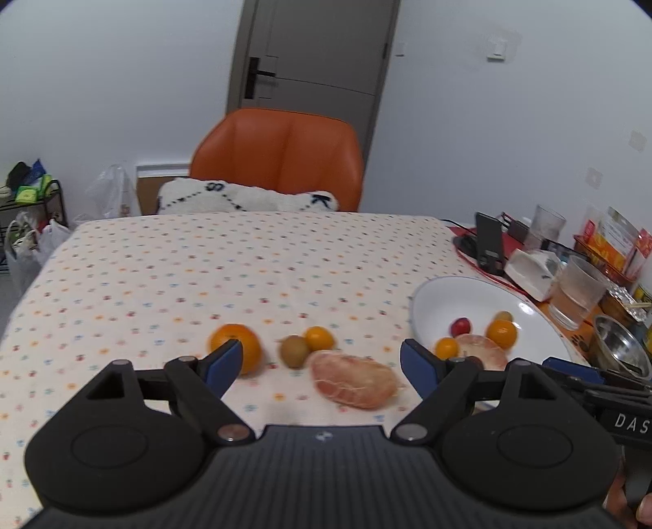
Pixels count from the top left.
Estimate how far from the lens pixel (430, 284) is. I'd estimate 328 mm.
Estimate how far from the lens pixel (371, 220) is. I'd estimate 565 mm.
Estimate how far from the lens pixel (386, 108) is. I'd estimate 1573 mm.
Estimate how far from the lens pixel (429, 54) is. I'd estimate 1162 mm.
Estimate how far from the lens pixel (433, 110) is. I'd estimate 1223 mm.
Estimate how far from the lens pixel (286, 173) is. I'd estimate 816 mm.
Can you estimate how far pixel (430, 284) is from pixel (371, 220)? 264 mm or so.
